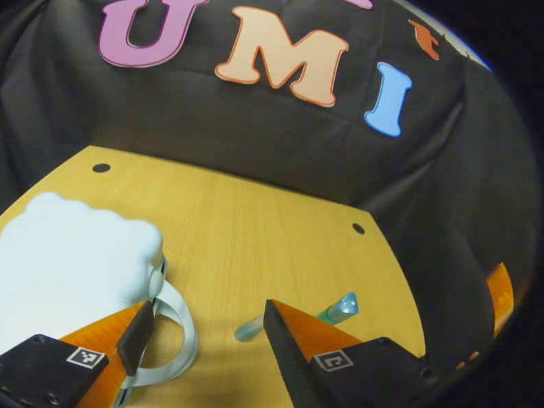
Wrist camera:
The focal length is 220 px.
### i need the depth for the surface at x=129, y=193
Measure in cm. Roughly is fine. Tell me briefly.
The camera sees the surface at x=129, y=193 at a depth of 46 cm.

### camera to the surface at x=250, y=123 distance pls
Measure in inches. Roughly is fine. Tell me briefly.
From where the picture was taken, the surface at x=250, y=123 is about 23 in away.

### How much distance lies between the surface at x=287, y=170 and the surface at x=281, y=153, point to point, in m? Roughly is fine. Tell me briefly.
The estimated distance from the surface at x=281, y=153 to the surface at x=287, y=170 is 0.07 m.

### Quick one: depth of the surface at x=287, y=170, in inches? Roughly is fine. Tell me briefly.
The estimated depth of the surface at x=287, y=170 from the camera is 27 in.

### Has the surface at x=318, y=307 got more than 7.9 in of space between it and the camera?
Yes.

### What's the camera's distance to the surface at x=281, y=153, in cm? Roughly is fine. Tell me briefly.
Relative to the camera, the surface at x=281, y=153 sits at a depth of 65 cm.

